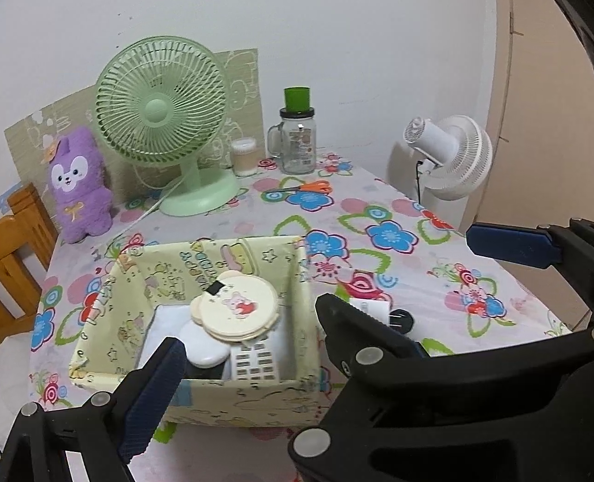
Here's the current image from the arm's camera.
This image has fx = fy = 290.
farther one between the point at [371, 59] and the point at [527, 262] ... point at [371, 59]
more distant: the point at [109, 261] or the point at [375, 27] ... point at [375, 27]
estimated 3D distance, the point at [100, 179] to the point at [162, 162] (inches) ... 6.7
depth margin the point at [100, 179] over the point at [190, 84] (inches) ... 4.5
